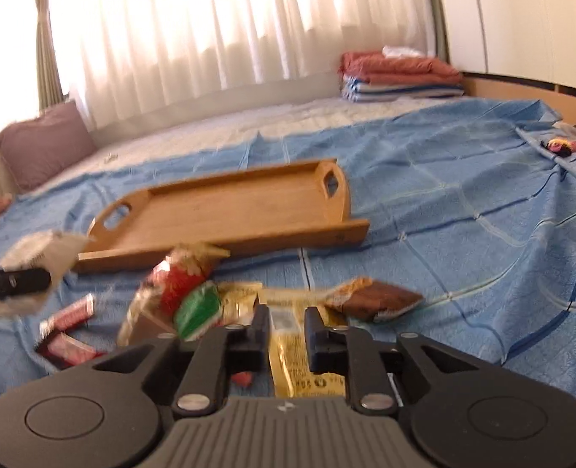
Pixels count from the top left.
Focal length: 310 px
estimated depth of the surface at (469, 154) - 51.2 cm
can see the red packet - yes
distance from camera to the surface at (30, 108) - 122.7 cm
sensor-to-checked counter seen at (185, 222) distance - no checked counter in view
